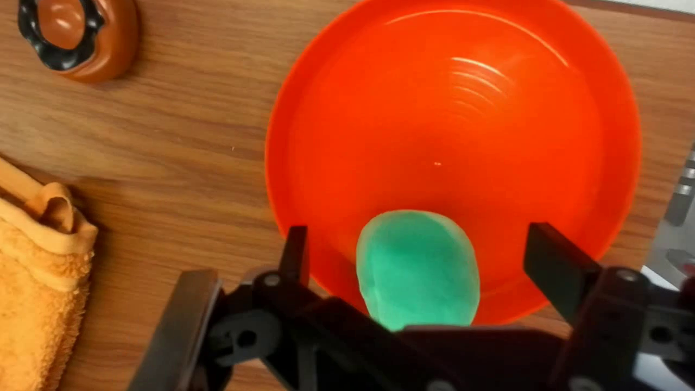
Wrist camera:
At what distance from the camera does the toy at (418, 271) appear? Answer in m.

Around 0.181m

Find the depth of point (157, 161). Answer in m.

Around 0.242m

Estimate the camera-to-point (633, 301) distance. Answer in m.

Around 0.101m

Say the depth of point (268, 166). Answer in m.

Around 0.221m

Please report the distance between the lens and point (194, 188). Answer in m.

Around 0.243m

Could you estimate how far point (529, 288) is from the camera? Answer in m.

Around 0.227m

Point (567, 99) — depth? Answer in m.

Around 0.207m

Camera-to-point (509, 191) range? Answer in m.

Around 0.223m

